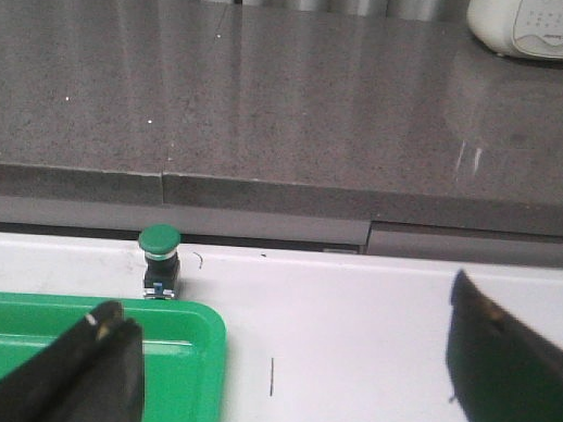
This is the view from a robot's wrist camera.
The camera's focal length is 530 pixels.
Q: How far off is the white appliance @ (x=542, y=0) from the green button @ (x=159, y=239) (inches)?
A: ~27.3 in
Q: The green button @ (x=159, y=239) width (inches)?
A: ~1.4 in
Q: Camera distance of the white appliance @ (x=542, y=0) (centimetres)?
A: ~82.2 cm
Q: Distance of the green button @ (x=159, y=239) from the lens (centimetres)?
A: ~49.0 cm
